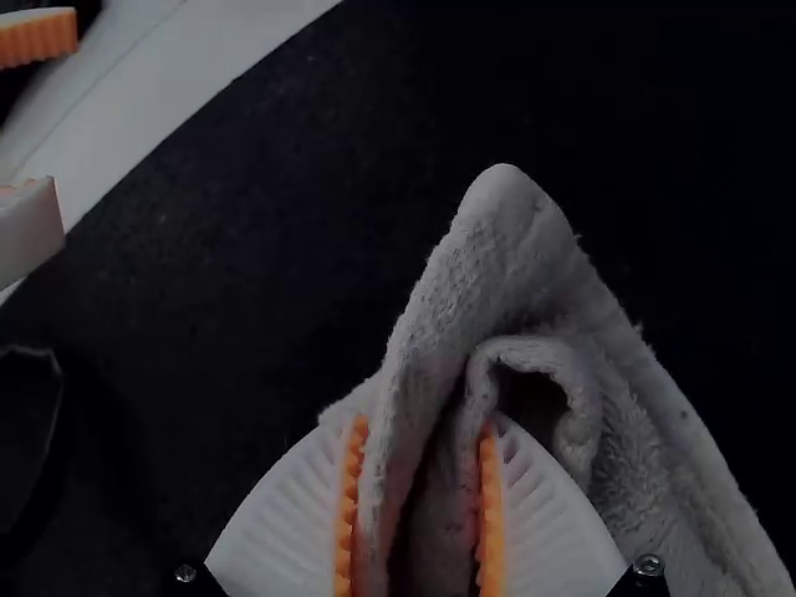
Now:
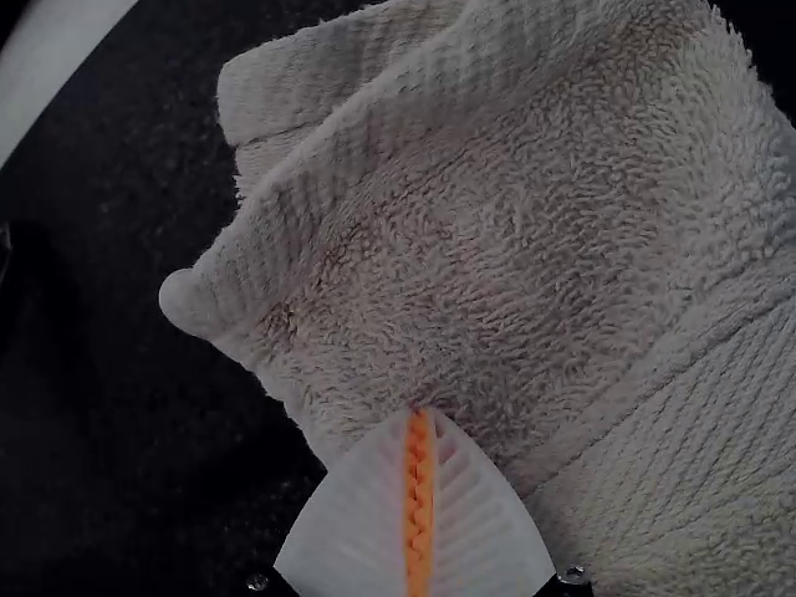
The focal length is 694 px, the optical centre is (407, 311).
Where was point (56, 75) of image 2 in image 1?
[73, 199]
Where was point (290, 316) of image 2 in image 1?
hidden
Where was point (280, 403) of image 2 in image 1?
hidden
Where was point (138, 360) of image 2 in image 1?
[200, 485]
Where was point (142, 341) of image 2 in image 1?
[203, 470]
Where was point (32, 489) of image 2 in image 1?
[90, 579]
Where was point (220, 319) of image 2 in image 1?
hidden
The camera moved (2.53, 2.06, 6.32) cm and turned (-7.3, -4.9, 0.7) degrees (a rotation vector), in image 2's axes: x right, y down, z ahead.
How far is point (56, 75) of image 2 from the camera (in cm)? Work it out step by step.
Match in image 1: (73, 199)
Lens distortion: too large to triangulate
Depth by eye ≈ 33.6 cm
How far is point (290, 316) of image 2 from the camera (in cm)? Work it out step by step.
Match in image 1: hidden, so can't triangulate
Depth by eye ≈ 14.8 cm
